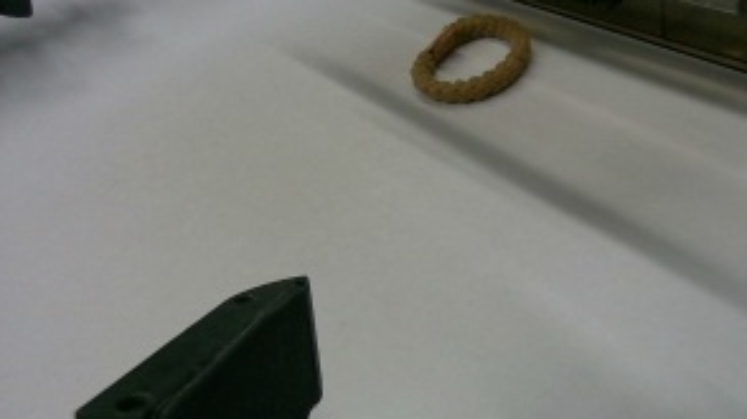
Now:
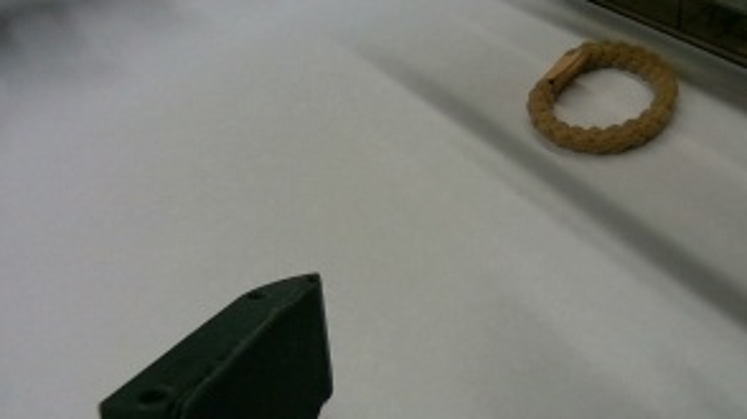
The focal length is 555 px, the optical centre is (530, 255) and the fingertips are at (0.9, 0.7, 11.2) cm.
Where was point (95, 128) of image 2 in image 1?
[64, 133]
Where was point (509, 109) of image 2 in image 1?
[400, 78]
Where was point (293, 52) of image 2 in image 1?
[230, 56]
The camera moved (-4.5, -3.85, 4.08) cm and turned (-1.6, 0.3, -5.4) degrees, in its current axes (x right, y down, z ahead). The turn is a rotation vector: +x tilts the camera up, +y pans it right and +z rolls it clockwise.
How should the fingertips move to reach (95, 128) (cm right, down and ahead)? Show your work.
Match in image 1: (64, 133)
Lens distortion: small
Without the rotation = (64, 133) rotated by (1.6, -0.3, 5.4) degrees = (70, 72)
Shift in y = 72 − 128 = -56 px
Pixels from centre = 72 − 255 = -183 px
Depth = (focal length × move down − pixels from centre × move ahead) / shift = (555 × (-3.85) − (-183) × 4.08) / (-56) = (-2136.75 − (-746.64)) / (-56) = -1390.11 / (-56) = 24.8 cm
Right of the camera ≈ -19.7 cm
Down from the camera ≈ -5.8 cm
From the fingertips = (right, down, depth) − fingertips = (-19.7, -5.8, 24.8) − (0.9, 0.7, 11.2) = (-20.6, -6.5, 13.6) cm
Between the fingers? no
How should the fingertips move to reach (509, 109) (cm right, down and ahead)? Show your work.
Match in image 1: (400, 78)
Lens distortion: small
Without the rotation = (400, 78) rotated by (1.6, -0.3, 5.4) degrees = (414, 49)
Shift in x = 414 − 509 = -95 px
Pixels from centre = 414 − 530 = -116 px
Depth = (focal length × move right − pixels from centre × move ahead) / shift = (555 × (-4.5) − (-116) × 4.08) / (-95) = (-2497.5 − (-473.28)) / (-95) = -2024.22 / (-95) = 21.3 cm
Right of the camera = (x − centre x) × depth / focal length = (509 − 530) × 21.3 / 555 = -0.8 cm
Down from the camera = (y − centre y) × depth / focal length = (109 − 255) × 21.3 / 555 = -5.6 cm
From the fingertips = (right, down, depth) − fingertips = (-0.8, -5.6, 21.3) − (0.9, 0.7, 11.2) = (-1.7, -6.3, 10.1) cm
Between the fingers? no
